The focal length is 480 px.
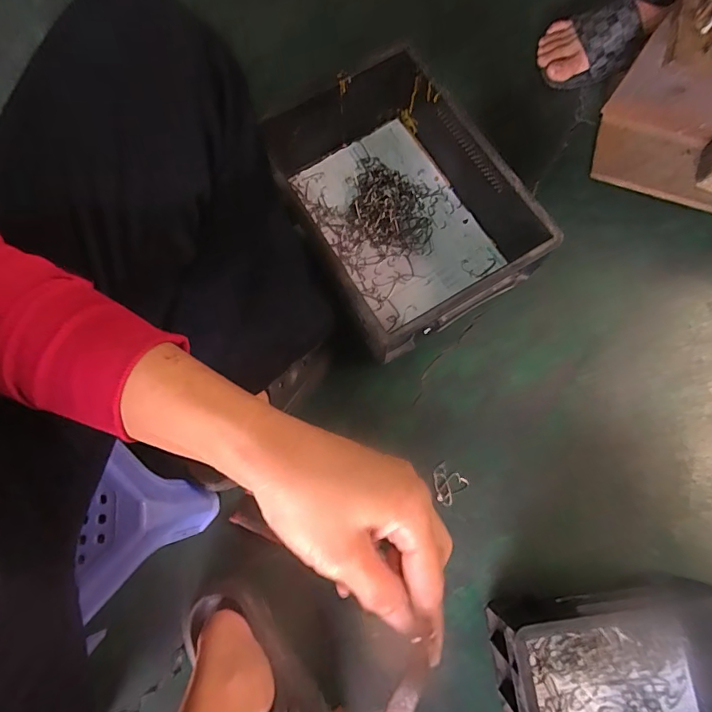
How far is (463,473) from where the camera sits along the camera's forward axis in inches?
23.73

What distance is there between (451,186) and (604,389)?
35.0 cm

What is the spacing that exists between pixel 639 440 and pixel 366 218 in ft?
1.525

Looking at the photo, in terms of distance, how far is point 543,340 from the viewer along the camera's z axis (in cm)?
64.1

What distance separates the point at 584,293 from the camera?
2.175 feet

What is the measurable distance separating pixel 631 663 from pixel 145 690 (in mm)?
552

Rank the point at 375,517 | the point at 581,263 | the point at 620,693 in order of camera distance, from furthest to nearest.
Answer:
the point at 581,263
the point at 620,693
the point at 375,517

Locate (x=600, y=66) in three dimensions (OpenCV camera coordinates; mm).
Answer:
(372, -441, 724)

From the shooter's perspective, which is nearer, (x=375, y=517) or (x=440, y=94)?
(x=375, y=517)

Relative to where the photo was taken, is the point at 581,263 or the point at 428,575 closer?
the point at 428,575

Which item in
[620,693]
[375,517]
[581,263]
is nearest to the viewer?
[375,517]

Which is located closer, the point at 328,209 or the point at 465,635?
the point at 465,635

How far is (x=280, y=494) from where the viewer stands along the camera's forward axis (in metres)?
0.201

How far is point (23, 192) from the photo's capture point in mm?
316

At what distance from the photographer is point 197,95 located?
313mm

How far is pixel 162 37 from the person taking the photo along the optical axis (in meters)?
0.283

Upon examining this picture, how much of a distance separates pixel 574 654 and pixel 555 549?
0.375 ft

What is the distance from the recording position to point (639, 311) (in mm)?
657

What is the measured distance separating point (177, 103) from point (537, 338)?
508 mm

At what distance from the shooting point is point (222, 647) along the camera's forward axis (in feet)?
1.530

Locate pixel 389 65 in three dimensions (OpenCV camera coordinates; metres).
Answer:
(0.042, -0.365, 0.598)

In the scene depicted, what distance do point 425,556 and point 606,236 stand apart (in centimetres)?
64.2

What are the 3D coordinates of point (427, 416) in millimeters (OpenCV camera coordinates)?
(92, 79, 615)
